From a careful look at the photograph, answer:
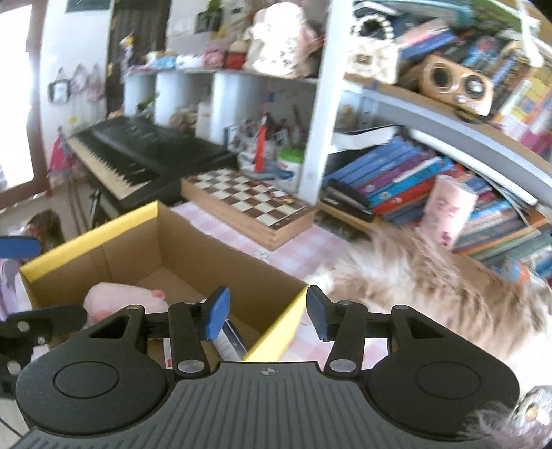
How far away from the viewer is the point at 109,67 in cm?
167.8

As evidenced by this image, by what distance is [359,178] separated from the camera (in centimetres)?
55.6

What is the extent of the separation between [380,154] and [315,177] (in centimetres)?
15.7

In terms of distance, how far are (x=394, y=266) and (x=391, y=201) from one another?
0.741ft

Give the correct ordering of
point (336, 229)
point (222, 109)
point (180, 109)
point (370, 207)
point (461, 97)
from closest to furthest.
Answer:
point (461, 97), point (370, 207), point (336, 229), point (222, 109), point (180, 109)

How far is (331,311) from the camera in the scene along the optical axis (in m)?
0.093

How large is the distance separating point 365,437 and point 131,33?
2224 millimetres

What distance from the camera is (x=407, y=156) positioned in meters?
0.469

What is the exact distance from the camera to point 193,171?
620 mm

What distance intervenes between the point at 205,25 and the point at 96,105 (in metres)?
1.669

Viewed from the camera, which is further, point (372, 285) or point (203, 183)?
point (203, 183)

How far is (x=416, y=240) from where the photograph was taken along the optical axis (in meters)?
0.359

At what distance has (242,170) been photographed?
732 mm

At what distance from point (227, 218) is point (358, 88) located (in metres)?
0.419

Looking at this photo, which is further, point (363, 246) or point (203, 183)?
point (203, 183)

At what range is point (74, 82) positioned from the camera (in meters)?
1.522

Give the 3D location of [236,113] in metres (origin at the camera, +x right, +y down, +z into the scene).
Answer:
(-0.101, -0.398, 0.819)

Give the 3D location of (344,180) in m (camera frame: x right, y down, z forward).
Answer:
(0.184, -0.114, 0.579)

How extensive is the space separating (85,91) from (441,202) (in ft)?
8.604

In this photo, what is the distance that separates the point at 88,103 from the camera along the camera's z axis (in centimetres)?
174.3

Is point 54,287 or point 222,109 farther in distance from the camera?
point 222,109

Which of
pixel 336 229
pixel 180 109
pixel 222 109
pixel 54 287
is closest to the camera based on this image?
pixel 54 287

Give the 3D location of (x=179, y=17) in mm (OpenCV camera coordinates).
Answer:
(-466, -1141, 981)
